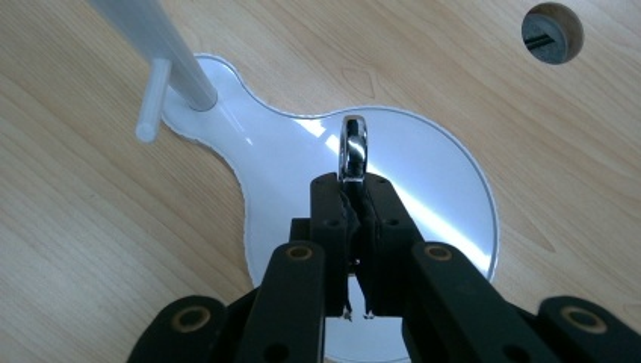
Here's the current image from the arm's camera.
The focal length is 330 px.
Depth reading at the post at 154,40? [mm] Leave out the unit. 130
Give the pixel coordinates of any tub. not in this picture
